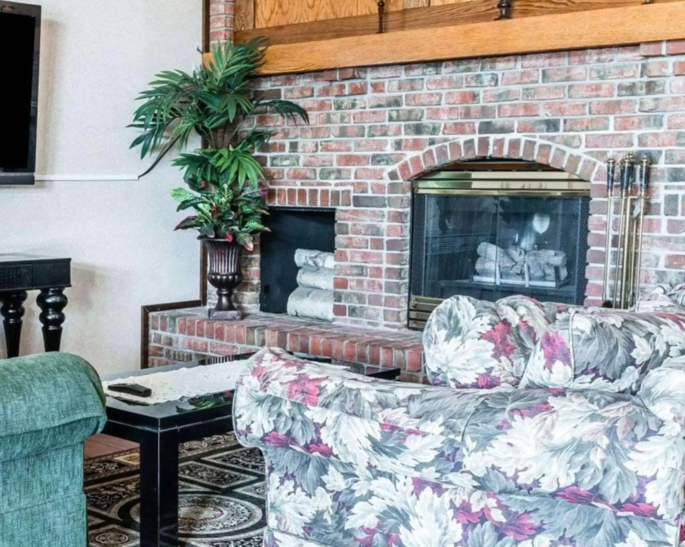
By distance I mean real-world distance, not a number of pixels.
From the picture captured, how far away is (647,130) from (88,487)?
8.57 feet

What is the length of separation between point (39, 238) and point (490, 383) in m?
3.43

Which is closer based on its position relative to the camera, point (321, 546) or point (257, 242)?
point (321, 546)

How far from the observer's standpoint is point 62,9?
5.10 m

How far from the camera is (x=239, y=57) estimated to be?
5303 mm

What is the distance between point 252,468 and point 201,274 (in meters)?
2.11

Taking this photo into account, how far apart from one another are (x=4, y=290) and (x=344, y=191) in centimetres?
177

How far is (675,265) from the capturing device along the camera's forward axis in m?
4.27

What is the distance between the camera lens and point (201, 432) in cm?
307

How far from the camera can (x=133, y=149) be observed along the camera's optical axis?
5.47 meters

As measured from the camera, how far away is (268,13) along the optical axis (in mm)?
5649

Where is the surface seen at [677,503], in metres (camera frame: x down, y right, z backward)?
(0.41, 0.59, -1.86)

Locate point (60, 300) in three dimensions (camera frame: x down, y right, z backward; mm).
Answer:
(123, -1290, -4694)

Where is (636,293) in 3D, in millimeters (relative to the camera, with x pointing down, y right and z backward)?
(82, 1198, -4346)

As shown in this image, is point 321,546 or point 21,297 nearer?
point 321,546

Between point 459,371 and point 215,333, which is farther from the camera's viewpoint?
point 215,333

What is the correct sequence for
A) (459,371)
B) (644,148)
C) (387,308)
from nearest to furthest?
(459,371)
(644,148)
(387,308)

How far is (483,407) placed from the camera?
2.04 meters

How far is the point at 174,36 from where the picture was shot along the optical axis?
223 inches

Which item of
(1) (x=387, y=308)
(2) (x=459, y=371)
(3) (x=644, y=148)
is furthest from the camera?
(1) (x=387, y=308)

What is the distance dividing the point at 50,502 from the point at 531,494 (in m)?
1.24

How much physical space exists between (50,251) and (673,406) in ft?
12.6

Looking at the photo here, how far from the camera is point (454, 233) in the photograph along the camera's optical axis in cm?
506
